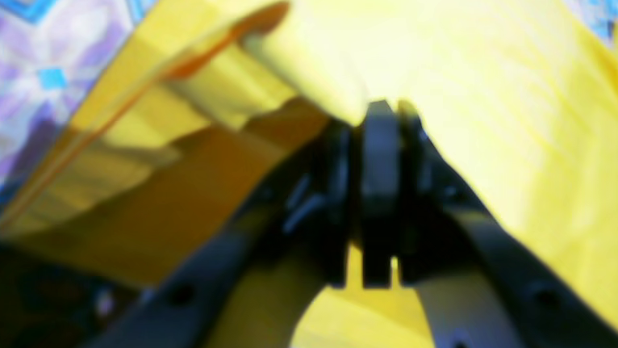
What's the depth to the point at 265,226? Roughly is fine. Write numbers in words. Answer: eight centimetres
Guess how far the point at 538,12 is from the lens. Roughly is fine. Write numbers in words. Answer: thirty-six centimetres
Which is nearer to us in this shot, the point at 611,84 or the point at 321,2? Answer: the point at 321,2
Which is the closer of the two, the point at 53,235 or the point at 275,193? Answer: the point at 275,193
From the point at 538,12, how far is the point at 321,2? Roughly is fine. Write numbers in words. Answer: twenty-four centimetres
